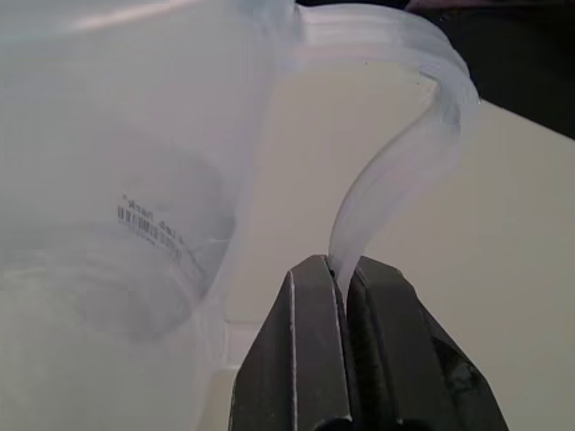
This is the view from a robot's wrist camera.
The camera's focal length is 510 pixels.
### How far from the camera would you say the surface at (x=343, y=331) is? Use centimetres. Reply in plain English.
The camera sees the surface at (x=343, y=331) at a depth of 7.0 centimetres.

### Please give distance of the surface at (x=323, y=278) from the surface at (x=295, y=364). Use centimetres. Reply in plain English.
The vector from the surface at (x=323, y=278) to the surface at (x=295, y=364) has a length of 1.9 centimetres.

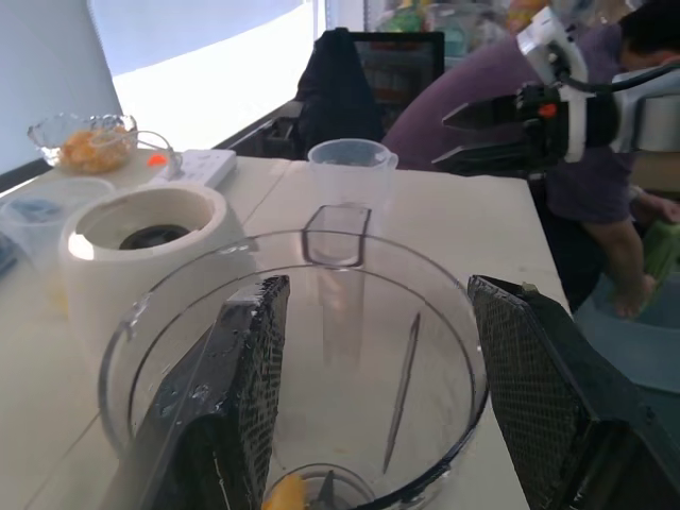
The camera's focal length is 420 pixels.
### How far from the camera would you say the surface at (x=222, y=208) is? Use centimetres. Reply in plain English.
The camera sees the surface at (x=222, y=208) at a depth of 27.7 centimetres.

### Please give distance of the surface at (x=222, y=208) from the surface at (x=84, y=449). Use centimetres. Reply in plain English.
The vector from the surface at (x=222, y=208) to the surface at (x=84, y=449) has a length of 20.4 centimetres.

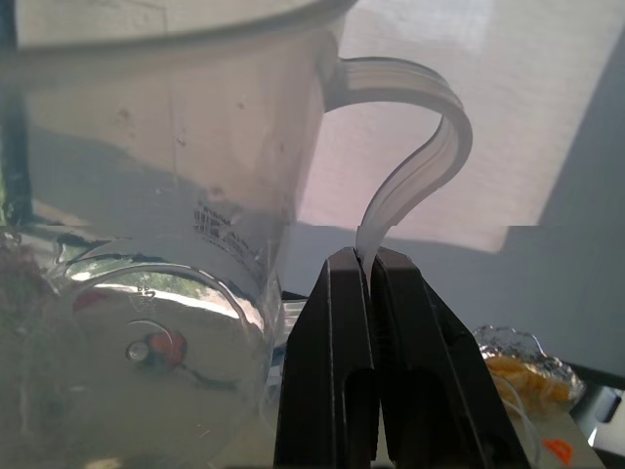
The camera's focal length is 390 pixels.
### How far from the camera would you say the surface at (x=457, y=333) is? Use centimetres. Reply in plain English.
The camera sees the surface at (x=457, y=333) at a depth of 6.7 centimetres.

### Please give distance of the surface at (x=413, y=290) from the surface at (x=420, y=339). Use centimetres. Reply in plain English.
The vector from the surface at (x=413, y=290) to the surface at (x=420, y=339) has a length of 1.1 centimetres.

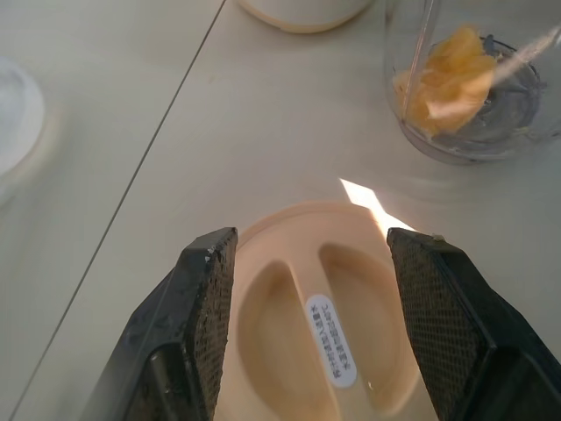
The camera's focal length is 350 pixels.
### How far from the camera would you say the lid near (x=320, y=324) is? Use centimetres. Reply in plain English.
The camera sees the lid near (x=320, y=324) at a depth of 14.2 centimetres.

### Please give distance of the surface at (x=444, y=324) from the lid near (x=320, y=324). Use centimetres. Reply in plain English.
The vector from the surface at (x=444, y=324) to the lid near (x=320, y=324) has a length of 7.9 centimetres.

